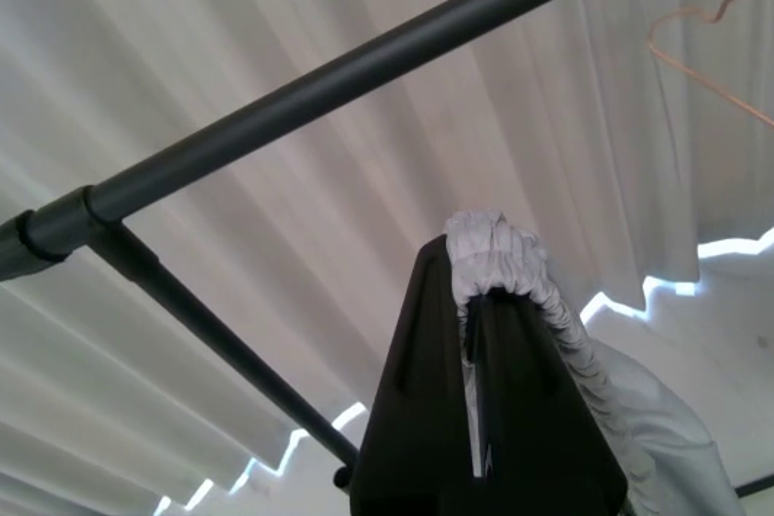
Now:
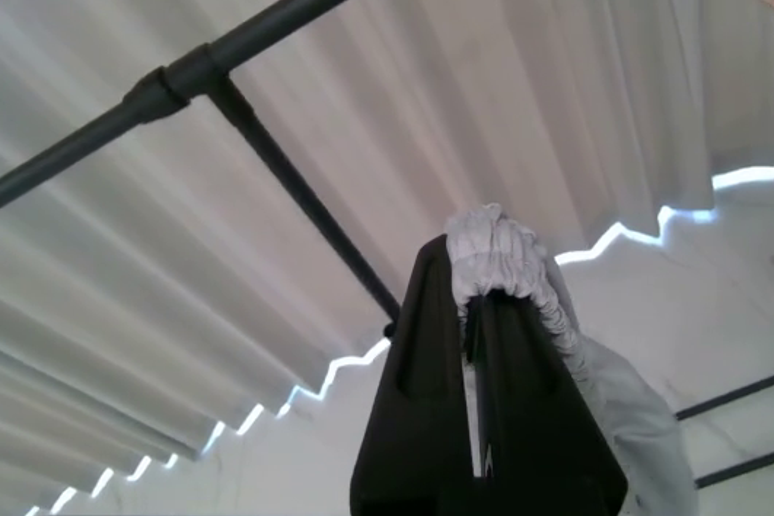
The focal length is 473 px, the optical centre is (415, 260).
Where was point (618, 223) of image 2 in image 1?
[601, 294]
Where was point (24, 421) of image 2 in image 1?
out of view
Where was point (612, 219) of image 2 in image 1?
[595, 289]
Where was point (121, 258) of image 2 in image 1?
[52, 328]
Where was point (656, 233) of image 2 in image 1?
[642, 306]
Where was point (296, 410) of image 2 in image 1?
[253, 484]
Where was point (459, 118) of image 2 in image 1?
[435, 187]
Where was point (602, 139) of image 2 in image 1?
[585, 210]
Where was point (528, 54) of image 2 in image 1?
[509, 125]
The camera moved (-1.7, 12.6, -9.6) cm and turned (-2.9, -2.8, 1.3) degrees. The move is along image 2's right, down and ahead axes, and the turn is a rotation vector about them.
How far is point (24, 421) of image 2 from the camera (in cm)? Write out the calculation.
Match in image 1: out of view, so can't triangulate
Depth ≈ 151.1 cm
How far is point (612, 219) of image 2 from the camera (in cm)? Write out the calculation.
Match in image 1: (595, 289)
Lens distortion: small
Without the rotation = (595, 289) rotated by (2.9, 2.8, -1.3) degrees = (622, 261)
Parallax in y = 261 − 219 = 42 px
Pixels from centre = 261 − 260 = 1 px
Depth = (focal length × move down − pixels from centre × move ahead) / parallax = (473 × 12.6 − 1 × (-9.6)) / 42 = (5959.8 − (-9.6)) / 42 = 5969.4 / 42 = 142.1 cm
